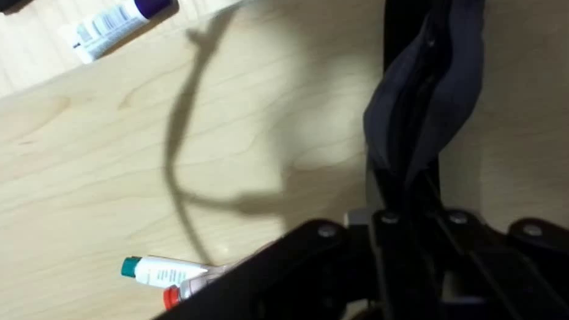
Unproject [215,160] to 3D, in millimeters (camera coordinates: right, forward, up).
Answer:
(-40, 264, 0)

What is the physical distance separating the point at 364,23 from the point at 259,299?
0.565 ft

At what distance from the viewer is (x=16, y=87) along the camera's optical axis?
1.164 feet

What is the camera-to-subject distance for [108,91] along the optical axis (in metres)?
0.26

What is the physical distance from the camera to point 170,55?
0.820 feet

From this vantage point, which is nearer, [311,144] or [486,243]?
[486,243]

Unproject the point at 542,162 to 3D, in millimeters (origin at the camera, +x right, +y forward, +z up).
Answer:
(140, 234, -2)

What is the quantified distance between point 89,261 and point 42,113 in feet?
0.32

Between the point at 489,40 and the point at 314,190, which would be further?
the point at 314,190

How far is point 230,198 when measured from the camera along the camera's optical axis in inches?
10.61

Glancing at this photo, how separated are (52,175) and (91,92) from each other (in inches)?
2.35

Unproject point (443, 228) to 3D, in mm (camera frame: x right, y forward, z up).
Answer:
(45, 125, -20)

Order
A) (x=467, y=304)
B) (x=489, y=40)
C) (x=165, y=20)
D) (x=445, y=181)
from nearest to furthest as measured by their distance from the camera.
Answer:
(x=467, y=304) → (x=489, y=40) → (x=445, y=181) → (x=165, y=20)

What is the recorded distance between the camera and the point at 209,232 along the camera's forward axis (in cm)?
27.9

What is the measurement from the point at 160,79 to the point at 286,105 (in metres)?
0.07

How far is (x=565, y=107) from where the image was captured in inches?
8.80

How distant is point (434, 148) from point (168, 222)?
182 millimetres

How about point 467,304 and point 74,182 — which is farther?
point 74,182

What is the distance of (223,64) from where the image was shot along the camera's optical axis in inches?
9.70

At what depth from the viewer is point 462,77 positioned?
0.504 feet

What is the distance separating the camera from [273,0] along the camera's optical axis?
23.2 centimetres

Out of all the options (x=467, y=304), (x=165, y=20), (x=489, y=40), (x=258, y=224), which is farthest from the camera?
(x=165, y=20)

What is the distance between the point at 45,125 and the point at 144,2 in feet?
0.33
